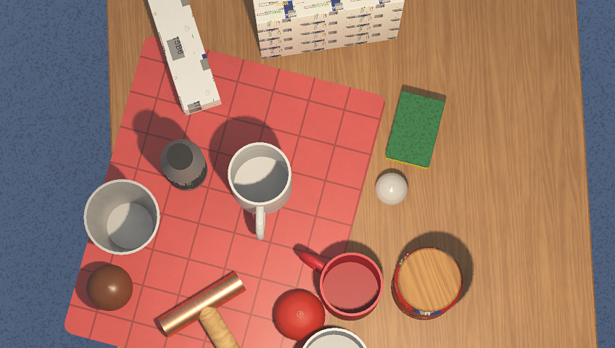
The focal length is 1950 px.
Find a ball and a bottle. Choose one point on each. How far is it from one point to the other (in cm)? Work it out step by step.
Ball: pixel (391, 188), depth ~ 236.0 cm
Bottle: pixel (183, 164), depth ~ 227.4 cm
Difference in the image plane ~ 24.8 cm
Depth difference = 236.0 - 227.4 = 8.6 cm
Straight-line distance = sqrt(difference in the image plane**2 + depth difference**2) = sqrt(24.8**2 + 8.6**2) = 26.2 cm
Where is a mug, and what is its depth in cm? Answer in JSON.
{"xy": [347, 284], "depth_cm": 238.1}
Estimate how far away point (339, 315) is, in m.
2.316
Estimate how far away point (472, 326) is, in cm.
237.8
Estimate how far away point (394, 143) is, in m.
2.382
